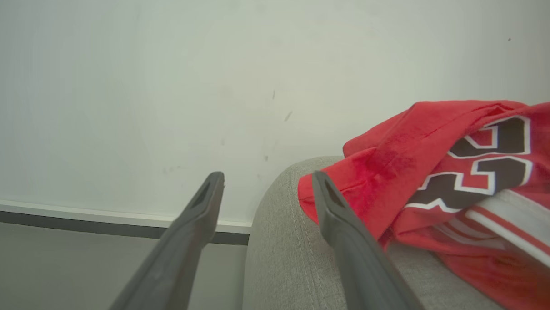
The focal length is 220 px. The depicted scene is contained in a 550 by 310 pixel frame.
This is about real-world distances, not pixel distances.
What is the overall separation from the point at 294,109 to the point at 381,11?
202 millimetres

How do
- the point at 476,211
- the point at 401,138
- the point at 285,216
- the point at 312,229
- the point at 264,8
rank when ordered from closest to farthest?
the point at 476,211 → the point at 401,138 → the point at 312,229 → the point at 285,216 → the point at 264,8

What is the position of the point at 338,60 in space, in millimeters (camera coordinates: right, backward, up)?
(107, -386, 159)

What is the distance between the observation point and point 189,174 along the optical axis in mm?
460

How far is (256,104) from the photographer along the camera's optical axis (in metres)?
0.410

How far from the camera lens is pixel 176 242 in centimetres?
6.9

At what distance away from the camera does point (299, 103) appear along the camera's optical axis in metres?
0.413

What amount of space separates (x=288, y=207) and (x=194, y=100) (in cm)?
28.3

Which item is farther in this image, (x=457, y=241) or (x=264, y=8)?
(x=264, y=8)

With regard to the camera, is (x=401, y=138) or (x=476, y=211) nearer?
(x=476, y=211)

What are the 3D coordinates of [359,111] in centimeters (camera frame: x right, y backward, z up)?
(15.8, -42.1, 8.1)

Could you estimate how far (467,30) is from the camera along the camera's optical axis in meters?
0.370

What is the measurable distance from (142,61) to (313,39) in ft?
0.938

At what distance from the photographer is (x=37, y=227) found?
48.9 centimetres

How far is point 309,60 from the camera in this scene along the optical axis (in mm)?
386

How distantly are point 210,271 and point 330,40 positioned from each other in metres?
0.510

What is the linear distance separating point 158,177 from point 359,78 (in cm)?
43.7

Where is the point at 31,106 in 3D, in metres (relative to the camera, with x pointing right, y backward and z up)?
(-0.450, -0.393, 0.091)

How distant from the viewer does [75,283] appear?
396 millimetres

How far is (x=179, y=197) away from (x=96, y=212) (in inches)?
7.79

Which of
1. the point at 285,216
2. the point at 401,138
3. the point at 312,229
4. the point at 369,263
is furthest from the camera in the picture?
the point at 285,216

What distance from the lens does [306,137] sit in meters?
0.438
